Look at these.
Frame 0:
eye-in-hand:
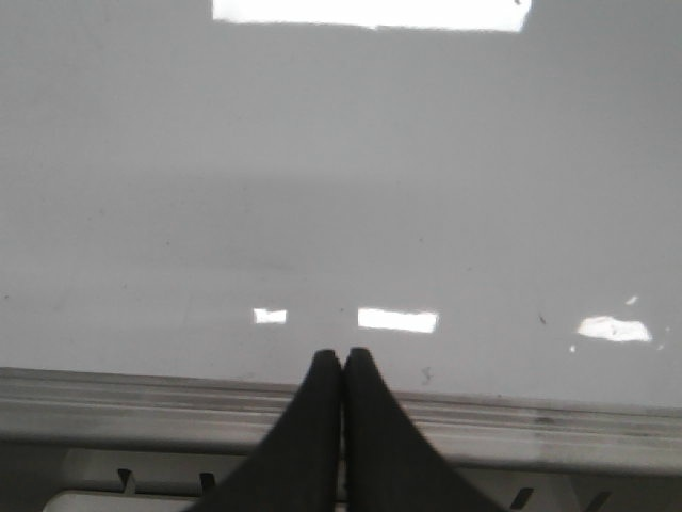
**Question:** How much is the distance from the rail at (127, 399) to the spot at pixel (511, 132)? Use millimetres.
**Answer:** 145 millimetres

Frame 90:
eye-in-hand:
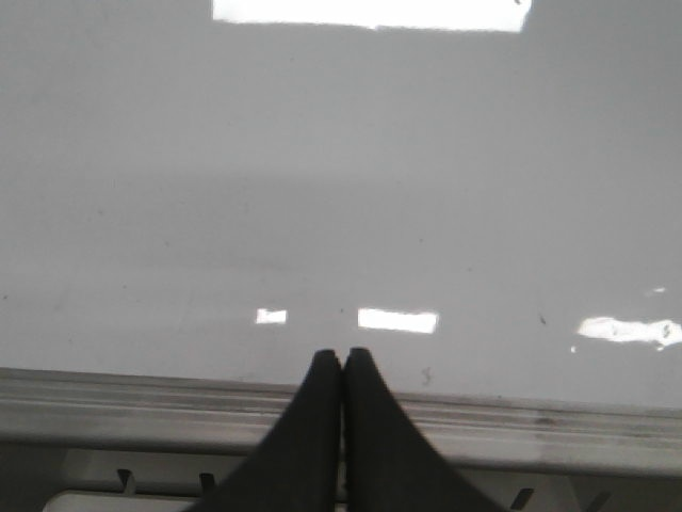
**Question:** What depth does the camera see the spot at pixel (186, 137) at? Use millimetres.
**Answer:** 164 millimetres

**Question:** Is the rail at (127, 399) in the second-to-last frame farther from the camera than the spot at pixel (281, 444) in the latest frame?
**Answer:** yep

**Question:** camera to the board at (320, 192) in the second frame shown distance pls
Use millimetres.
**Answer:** 165 millimetres

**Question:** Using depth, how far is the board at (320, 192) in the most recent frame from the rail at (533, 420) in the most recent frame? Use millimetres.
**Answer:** 97 millimetres

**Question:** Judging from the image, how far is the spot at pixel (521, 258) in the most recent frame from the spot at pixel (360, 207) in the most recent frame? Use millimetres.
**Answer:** 54 millimetres

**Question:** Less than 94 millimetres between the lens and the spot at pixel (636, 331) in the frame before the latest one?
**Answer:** nope

